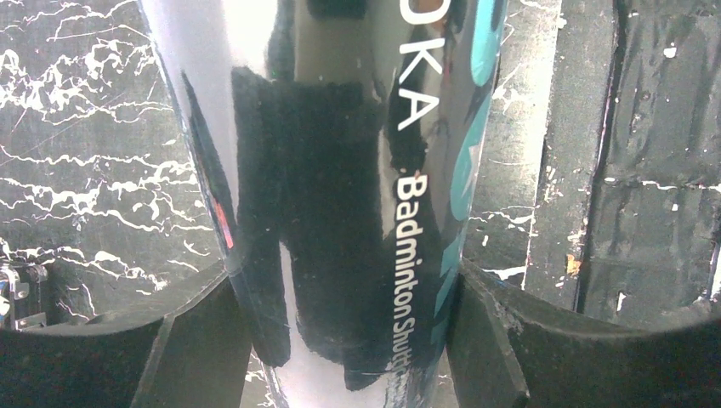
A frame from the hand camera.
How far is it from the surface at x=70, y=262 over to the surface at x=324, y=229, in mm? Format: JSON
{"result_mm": 408}
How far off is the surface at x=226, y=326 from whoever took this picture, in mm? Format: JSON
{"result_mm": 107}
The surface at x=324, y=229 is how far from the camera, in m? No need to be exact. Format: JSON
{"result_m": 0.07}
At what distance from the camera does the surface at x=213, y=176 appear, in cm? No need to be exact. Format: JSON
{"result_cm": 7}
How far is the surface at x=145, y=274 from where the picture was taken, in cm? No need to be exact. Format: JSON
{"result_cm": 33}
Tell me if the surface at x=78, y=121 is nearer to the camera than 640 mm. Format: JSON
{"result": true}
